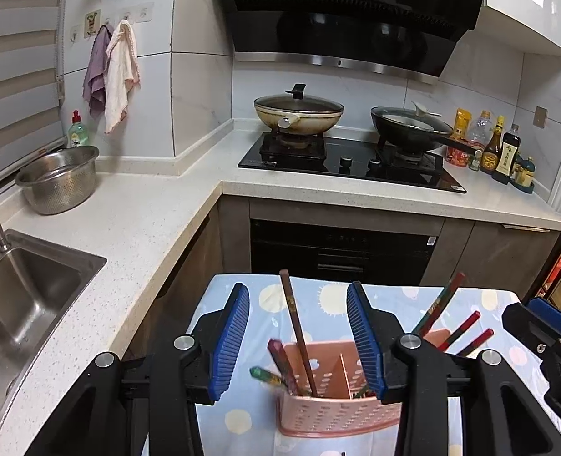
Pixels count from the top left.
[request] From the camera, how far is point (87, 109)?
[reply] 0.672 metres
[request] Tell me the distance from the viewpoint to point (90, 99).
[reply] 0.608 metres
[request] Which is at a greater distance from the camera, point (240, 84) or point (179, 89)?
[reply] point (240, 84)
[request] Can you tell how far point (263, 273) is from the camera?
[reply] 0.948 metres
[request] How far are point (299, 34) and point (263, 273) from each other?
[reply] 0.912 metres
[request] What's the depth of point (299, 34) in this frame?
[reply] 0.900 metres
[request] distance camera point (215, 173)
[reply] 0.797 metres
